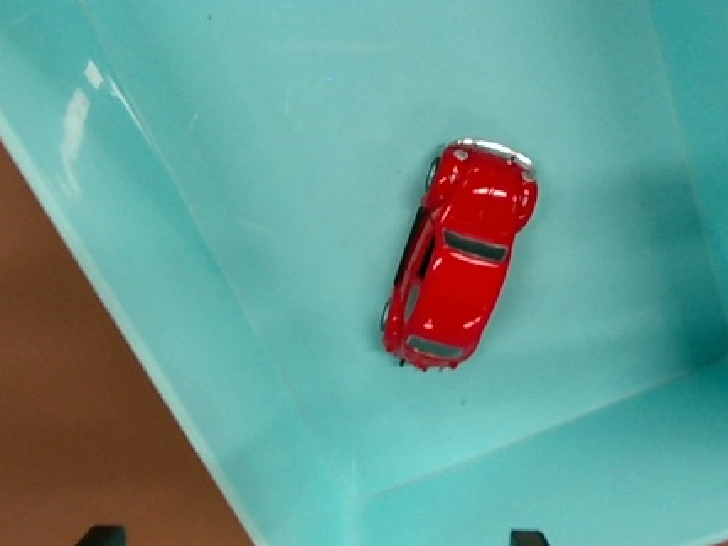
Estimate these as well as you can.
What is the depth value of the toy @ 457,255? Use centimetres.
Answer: 27.7
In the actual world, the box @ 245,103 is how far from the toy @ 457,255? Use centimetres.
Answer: 11.3
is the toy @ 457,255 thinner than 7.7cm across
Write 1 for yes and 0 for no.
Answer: 1
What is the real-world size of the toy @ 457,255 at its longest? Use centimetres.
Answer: 10.8
